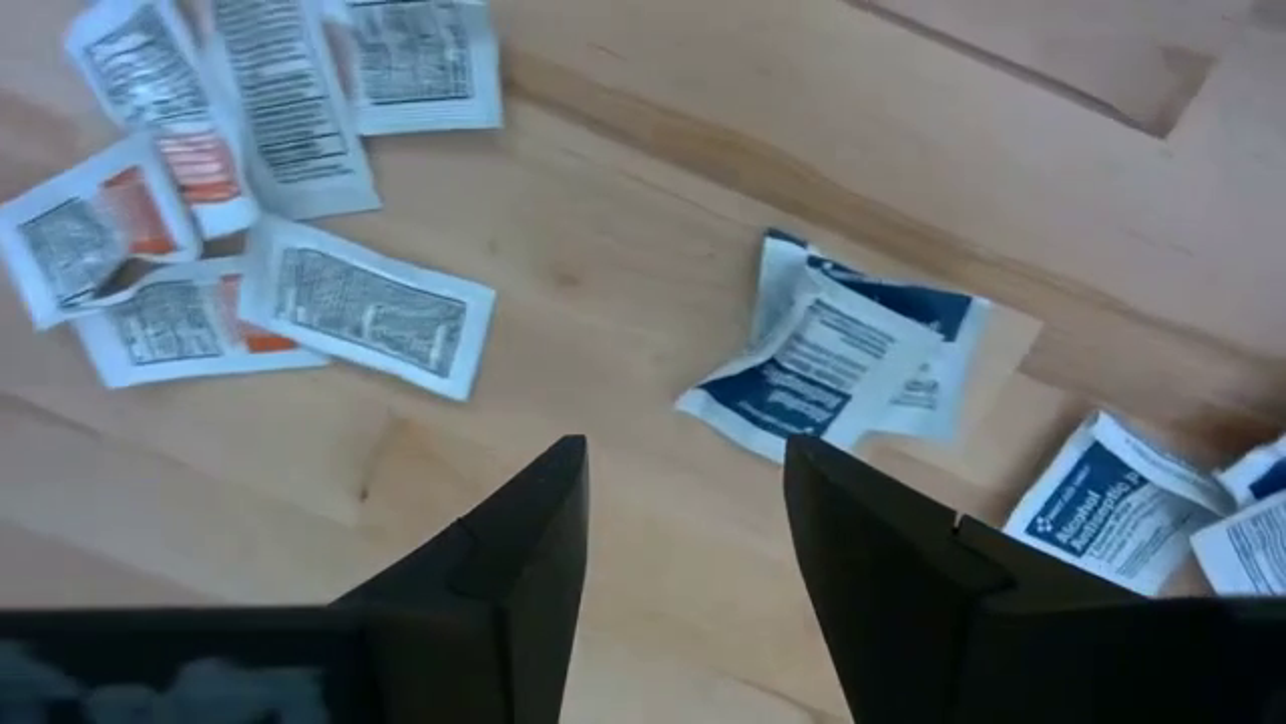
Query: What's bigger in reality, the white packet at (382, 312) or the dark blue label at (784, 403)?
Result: The white packet.
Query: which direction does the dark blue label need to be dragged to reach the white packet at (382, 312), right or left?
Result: Left.
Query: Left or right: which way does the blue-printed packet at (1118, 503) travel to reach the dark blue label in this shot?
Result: Left.
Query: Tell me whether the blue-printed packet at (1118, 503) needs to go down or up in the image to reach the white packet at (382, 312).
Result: Up.
